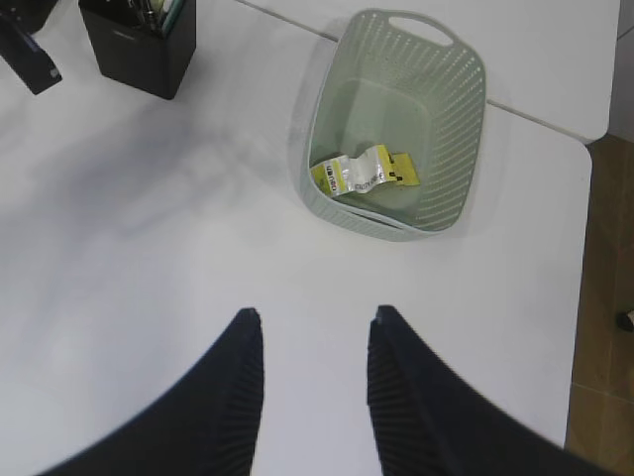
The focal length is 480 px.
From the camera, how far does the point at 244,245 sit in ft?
1.545

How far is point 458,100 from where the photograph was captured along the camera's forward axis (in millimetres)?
511

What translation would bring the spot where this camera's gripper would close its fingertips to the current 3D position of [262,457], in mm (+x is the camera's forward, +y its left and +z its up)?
(303, 48, -180)

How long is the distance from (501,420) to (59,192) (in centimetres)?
46.3

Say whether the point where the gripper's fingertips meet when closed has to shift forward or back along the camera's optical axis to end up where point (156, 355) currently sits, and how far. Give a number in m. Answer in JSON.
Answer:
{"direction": "forward", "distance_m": 0.307}

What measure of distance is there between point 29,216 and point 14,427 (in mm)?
176

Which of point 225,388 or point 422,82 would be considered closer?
point 225,388

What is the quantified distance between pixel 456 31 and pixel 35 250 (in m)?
0.517

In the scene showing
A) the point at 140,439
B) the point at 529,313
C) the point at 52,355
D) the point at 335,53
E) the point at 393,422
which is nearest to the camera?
the point at 140,439

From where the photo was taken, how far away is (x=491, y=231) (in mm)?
532

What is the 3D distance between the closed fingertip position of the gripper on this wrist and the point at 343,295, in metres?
0.361

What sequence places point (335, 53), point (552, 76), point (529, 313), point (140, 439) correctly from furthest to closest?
point (552, 76), point (529, 313), point (335, 53), point (140, 439)

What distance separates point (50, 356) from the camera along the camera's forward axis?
0.411 metres

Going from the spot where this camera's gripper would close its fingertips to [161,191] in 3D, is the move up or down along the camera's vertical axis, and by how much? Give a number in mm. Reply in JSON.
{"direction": "up", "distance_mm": 52}

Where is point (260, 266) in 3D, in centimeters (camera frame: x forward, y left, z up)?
(46.8, 5.7, -4.5)

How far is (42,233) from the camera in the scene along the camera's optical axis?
0.436 m

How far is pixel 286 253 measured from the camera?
0.478 meters

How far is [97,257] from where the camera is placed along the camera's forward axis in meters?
0.440

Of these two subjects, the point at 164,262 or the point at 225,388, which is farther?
the point at 164,262

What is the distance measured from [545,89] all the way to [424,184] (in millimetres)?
222

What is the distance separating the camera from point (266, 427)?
0.431m

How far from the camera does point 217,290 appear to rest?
1.489ft

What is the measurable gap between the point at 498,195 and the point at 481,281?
0.102 m

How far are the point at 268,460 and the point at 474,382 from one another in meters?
0.210

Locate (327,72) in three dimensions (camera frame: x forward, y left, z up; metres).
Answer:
(0.447, -0.008, 0.135)

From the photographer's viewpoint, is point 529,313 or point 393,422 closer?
point 393,422

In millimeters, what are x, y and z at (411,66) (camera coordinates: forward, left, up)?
(524, -99, 164)
